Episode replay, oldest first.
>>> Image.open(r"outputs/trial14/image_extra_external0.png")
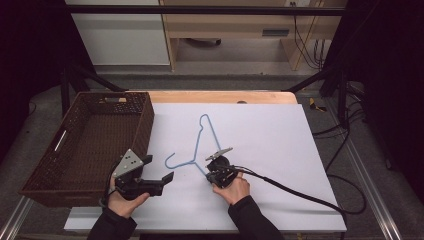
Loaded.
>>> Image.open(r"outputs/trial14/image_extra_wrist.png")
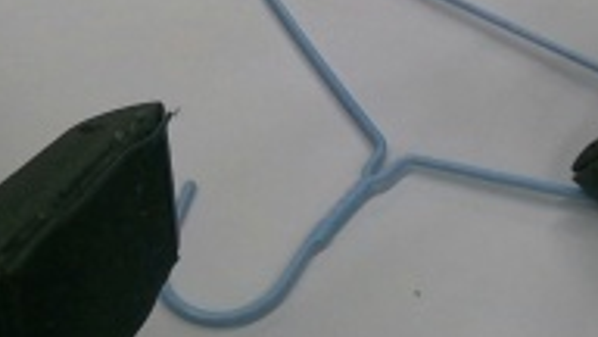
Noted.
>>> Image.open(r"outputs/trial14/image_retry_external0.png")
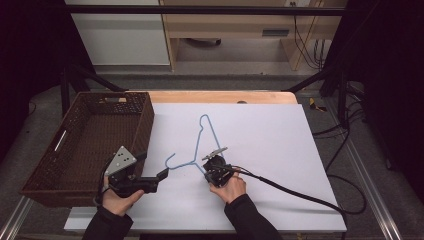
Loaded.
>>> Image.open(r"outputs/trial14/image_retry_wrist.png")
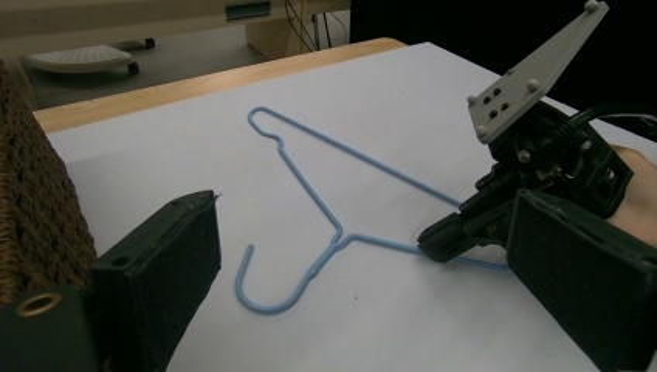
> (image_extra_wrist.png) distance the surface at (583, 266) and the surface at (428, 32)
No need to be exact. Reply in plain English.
Straight-line distance, the surface at (583, 266) to the surface at (428, 32): 14cm.
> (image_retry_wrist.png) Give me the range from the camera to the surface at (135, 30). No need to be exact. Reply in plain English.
Seen from the camera, the surface at (135, 30) lies at a depth of 123cm.
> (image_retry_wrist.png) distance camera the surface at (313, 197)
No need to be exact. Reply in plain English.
Measured from the camera, the surface at (313, 197) is 32cm away.
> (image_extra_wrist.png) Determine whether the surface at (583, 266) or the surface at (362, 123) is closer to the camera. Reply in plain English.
In the depth comparison of the surface at (583, 266) and the surface at (362, 123), the closer one is the surface at (583, 266).
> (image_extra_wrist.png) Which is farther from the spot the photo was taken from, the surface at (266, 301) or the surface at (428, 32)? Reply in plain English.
Given the surface at (266, 301) and the surface at (428, 32), the farther one from the lens is the surface at (428, 32).
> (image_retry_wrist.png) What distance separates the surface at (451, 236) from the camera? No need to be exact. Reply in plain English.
The z-distance from the camera to the surface at (451, 236) is 25cm.
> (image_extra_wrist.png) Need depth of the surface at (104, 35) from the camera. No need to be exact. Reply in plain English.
The photo places the surface at (104, 35) at a depth of 33cm.
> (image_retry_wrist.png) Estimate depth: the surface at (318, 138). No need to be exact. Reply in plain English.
From where the picture was taken, the surface at (318, 138) is about 39cm away.
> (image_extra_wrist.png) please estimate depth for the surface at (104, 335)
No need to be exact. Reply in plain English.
The surface at (104, 335) appears at a camera distance of 8cm.
